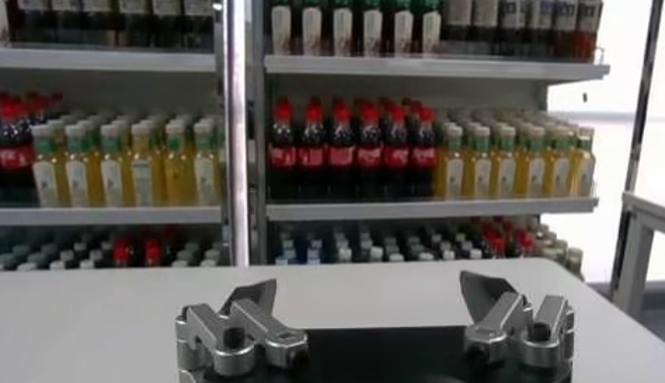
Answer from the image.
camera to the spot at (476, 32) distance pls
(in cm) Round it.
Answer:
Somewhere near 115 cm.
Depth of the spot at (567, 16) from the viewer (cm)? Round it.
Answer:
Roughly 114 cm from the viewpoint.
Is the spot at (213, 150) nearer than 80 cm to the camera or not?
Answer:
no
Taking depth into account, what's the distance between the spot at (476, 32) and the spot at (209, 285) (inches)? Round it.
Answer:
37 in or so.
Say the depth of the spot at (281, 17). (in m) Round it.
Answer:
Maybe 1.10 m.
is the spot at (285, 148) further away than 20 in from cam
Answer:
yes
